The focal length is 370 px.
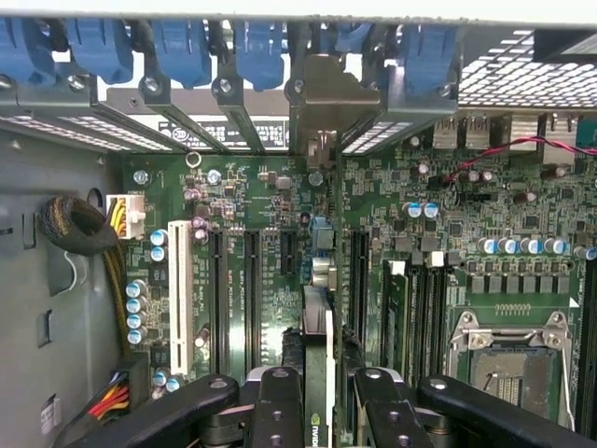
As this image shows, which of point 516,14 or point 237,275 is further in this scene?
point 237,275

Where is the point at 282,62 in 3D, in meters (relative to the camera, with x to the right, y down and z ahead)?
(-0.004, -0.042, 0.092)

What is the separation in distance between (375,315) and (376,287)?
0.02 metres

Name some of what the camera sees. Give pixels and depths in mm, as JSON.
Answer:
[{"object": "motherboard", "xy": [467, 280], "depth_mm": 218}]

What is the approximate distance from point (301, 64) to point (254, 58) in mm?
16

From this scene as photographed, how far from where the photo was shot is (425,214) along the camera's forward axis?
21.1 cm

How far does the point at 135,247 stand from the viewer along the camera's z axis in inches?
8.31

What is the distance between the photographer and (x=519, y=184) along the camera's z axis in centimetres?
21.5

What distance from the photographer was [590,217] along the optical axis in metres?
0.22

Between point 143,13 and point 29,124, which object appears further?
point 29,124

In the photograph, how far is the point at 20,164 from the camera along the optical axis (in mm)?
139

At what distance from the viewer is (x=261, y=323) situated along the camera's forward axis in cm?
21.7

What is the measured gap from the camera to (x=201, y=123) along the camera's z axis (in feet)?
0.44

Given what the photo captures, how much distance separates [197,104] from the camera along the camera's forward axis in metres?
0.11

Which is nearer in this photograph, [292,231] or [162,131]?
[162,131]

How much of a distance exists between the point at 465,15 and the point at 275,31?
4.5 cm

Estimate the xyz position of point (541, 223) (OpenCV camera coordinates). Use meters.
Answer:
(0.145, -0.003, 0.216)

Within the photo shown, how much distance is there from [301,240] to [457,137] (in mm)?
103
